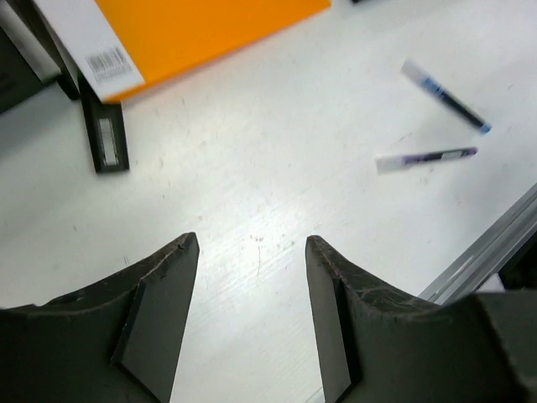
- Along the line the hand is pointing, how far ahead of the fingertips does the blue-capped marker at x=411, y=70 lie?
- 0.249 m
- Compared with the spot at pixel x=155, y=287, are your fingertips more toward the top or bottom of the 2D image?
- top
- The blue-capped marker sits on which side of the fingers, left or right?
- right
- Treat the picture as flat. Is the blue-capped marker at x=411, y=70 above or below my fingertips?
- above
